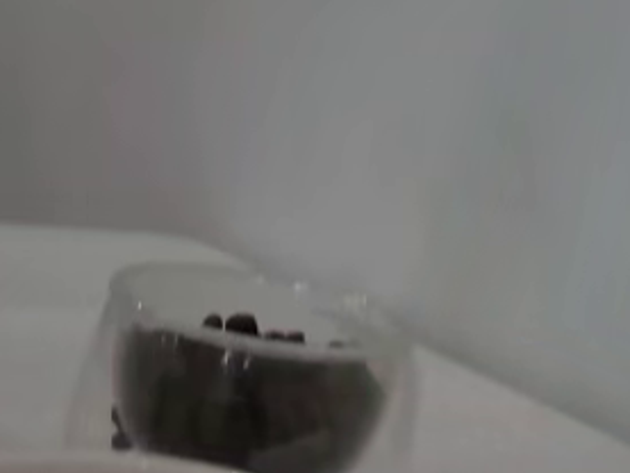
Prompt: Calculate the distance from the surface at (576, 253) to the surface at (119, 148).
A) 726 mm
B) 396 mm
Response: B)

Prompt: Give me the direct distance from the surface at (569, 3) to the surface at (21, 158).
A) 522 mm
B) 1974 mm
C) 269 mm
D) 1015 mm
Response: A)

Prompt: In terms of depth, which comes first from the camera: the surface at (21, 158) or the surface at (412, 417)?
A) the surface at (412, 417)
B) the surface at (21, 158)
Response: A)

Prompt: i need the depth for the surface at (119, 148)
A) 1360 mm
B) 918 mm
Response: B)

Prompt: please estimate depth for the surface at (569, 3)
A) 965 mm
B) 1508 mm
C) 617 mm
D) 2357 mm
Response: C)

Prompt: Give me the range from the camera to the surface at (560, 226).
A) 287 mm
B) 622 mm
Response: B)

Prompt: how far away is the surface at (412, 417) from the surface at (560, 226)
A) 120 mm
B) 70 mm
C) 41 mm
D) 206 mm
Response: A)

